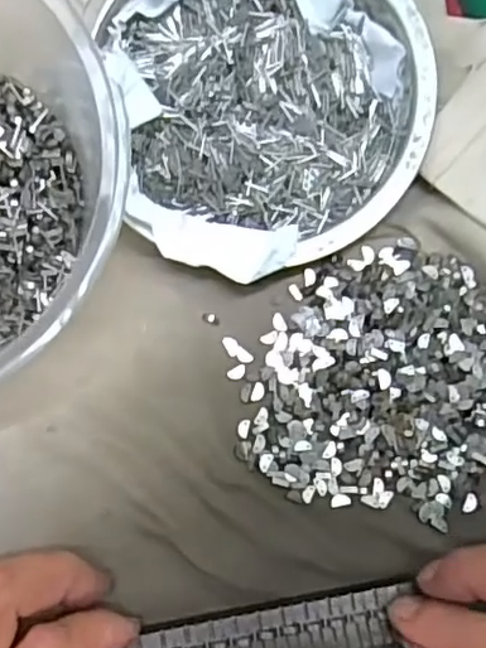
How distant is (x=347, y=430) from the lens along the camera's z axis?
253 millimetres

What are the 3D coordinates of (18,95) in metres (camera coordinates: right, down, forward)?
(-0.076, -0.077, 0.240)

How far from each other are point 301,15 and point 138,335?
0.425 ft

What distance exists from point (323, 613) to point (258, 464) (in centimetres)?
5.3

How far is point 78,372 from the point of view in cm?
24.6

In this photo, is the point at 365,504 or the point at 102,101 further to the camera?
the point at 365,504

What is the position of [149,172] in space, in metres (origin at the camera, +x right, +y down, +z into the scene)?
(-0.033, -0.054, 0.257)

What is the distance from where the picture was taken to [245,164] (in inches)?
10.10

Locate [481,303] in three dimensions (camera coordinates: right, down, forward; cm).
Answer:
(8.3, -0.7, 25.7)

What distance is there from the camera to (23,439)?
24.3 cm

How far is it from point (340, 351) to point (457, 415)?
0.047m

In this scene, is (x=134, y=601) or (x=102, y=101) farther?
(x=134, y=601)

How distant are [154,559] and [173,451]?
0.037 metres

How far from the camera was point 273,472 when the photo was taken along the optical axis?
0.819ft

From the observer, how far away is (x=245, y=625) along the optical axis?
0.237 m

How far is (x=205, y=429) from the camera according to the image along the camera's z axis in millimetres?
250

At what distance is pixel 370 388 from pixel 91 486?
0.333ft

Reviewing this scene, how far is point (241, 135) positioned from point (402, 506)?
0.142 m

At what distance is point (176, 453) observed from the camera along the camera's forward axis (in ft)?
0.814

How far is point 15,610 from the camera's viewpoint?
0.648ft

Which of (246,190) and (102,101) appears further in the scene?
(246,190)
